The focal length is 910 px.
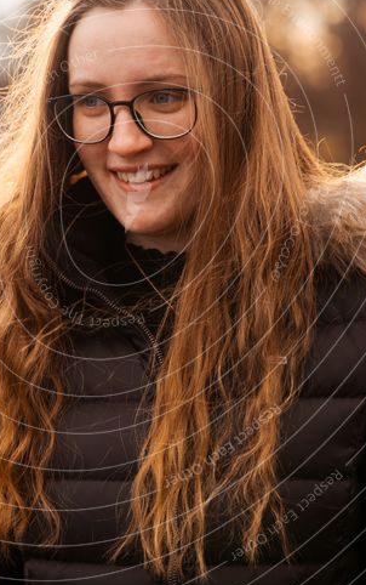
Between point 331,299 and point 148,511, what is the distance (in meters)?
0.30

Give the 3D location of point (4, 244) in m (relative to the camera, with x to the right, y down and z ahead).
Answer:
(-0.21, -0.06, 1.08)

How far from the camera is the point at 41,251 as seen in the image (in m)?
1.06

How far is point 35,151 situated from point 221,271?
0.26 meters

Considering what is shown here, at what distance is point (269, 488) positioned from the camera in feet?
3.12

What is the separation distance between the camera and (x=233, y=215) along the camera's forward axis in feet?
3.32

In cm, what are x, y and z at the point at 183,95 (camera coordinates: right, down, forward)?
(0, -21, 95)

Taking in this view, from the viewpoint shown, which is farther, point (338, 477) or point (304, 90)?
point (304, 90)

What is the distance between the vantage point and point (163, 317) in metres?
1.01

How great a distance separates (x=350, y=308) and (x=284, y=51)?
0.38 m

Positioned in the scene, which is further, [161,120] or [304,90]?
[304,90]

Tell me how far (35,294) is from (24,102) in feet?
0.80

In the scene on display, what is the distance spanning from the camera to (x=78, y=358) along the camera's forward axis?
1026 mm

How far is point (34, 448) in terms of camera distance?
1.02 m

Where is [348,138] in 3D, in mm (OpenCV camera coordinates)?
(218, -202, 1200)

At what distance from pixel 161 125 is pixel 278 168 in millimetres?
144

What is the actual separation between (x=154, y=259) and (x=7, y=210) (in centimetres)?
20

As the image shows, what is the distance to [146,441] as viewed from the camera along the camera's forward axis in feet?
3.24

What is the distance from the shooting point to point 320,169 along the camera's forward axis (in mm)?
1056

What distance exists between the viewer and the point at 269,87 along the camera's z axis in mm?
997
